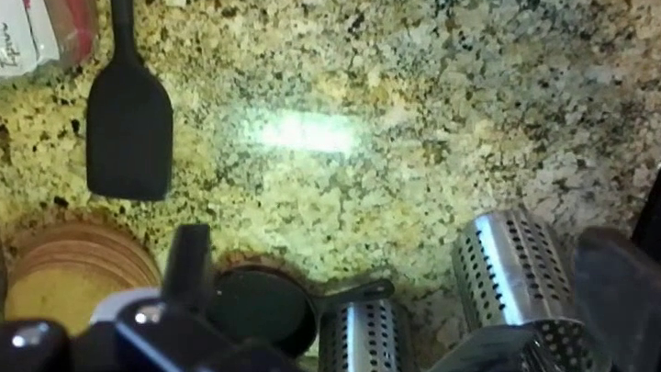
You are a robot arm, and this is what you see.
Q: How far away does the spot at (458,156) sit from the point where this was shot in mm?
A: 739 millimetres
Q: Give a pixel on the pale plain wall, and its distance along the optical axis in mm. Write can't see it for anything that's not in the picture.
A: can't see it
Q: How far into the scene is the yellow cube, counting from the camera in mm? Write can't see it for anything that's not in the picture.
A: can't see it
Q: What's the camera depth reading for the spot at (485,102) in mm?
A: 708 millimetres
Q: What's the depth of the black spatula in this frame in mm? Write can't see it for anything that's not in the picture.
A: 715 millimetres
